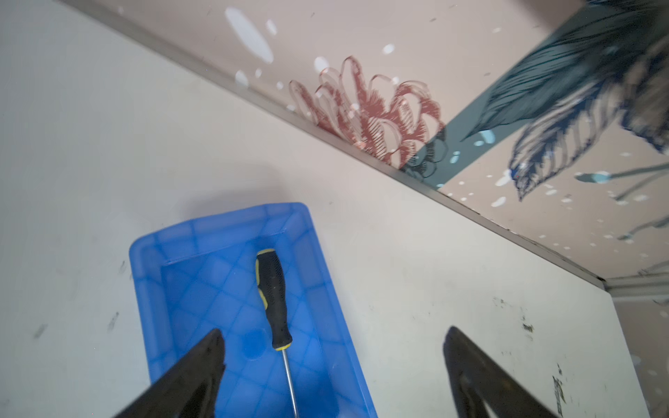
**For this image, determine the depth of the screwdriver @ (x=273, y=300). (Unit: centimetres) Tell me briefly.**
About 21.3 cm.

**I'd like to know which is nearer the camera: pixel (x=145, y=197) or the blue bin @ (x=144, y=289). Tell me briefly.**
The blue bin @ (x=144, y=289) is in front.

**Looking at this photo, what's the depth of pixel (x=538, y=320) in centimetres? Tell me briefly.**
The depth is 40.1 cm.

**Which of these two is further from the camera: pixel (x=122, y=186), pixel (x=558, y=241)? Tell me briefly.**
The more distant is pixel (x=558, y=241).

**depth of pixel (x=255, y=191)
(Unit: centimetres) Tell me briefly.**
Close to 26.7 cm.

**Say which is more distant from the camera: pixel (x=506, y=198) or pixel (x=248, y=334). Tell me briefly.**
I think pixel (x=506, y=198).

**Find the distance between the blue bin @ (x=144, y=289) and the screwdriver @ (x=273, y=300). (Unit: centimetres) Tell me briefly.**
9.6 cm

